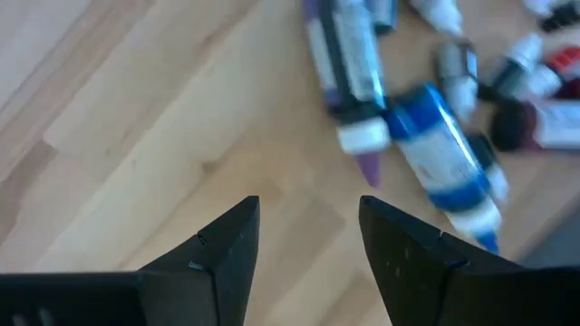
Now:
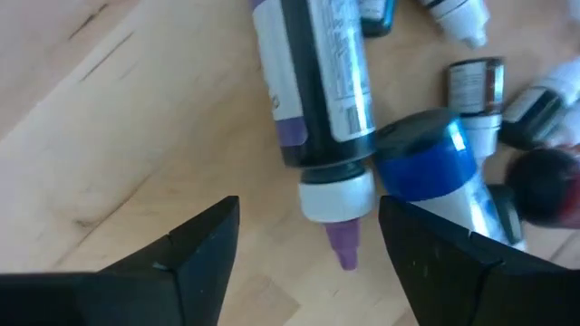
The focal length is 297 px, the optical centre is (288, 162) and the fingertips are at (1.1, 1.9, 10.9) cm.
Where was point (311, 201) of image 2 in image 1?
[346, 141]
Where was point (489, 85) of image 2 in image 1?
[464, 62]
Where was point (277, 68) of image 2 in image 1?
[321, 59]
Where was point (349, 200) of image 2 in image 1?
[370, 140]
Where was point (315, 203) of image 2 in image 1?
[349, 142]
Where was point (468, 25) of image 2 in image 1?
[447, 22]
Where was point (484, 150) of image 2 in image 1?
[464, 103]
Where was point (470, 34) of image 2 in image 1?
[449, 28]
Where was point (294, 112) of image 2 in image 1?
[332, 85]
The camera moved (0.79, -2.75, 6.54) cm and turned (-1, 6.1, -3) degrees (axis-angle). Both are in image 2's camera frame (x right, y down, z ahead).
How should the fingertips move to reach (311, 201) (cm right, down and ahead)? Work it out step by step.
In image 1: (346, 141)
Lens distortion: small
With the camera's turn undone = (346, 141) rotated by (1, -6.1, 3) degrees = (315, 138)
Parallax in y = 138 − 201 = -63 px
Pixels from centre = 138 − 162 = -24 px
Depth = (focal length × move down − pixels from centre × move ahead) / parallax = (297 × (-2.75) − (-24) × 6.54) / (-63) = (-816.75 − (-156.96)) / (-63) = -659.79 / (-63) = 10.5 cm
Right of the camera = (x − centre x) × depth / focal length = (311 − 288) × 10.5 / 297 = 0.8 cm
Down from the camera = (y − centre y) × depth / focal length = (201 − 162) × 10.5 / 297 = 1.4 cm
From the fingertips = (right, down, depth) − fingertips = (0.8, 1.4, 10.5) − (1.1, 1.9, 10.9) = (-0.3, -0.5, -0.4) cm
Between the fingers? yes
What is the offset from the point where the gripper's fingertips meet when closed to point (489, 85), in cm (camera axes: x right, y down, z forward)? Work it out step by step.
In image 1: (464, 62)
Lens distortion: small
With the camera's turn undone = (464, 62) rotated by (1, -6.1, 3) degrees = (429, 70)
Parallax in x = 429 − 489 = -60 px
Pixels from centre = 429 − 288 = 141 px
Depth = (focal length × move right − pixels from centre × move ahead) / parallax = (297 × 0.79 − 141 × 6.54) / (-60) = (234.63 − 922.14) / (-60) = -687.51 / (-60) = 11.5 cm
Right of the camera = (x − centre x) × depth / focal length = (489 − 288) × 11.5 / 297 = 7.8 cm
Down from the camera = (y − centre y) × depth / focal length = (85 − 162) × 11.5 / 297 = -3.0 cm
From the fingertips = (right, down, depth) − fingertips = (7.8, -3.0, 11.5) − (1.1, 1.9, 10.9) = (6.7, -4.9, 0.6) cm
Between the fingers? no
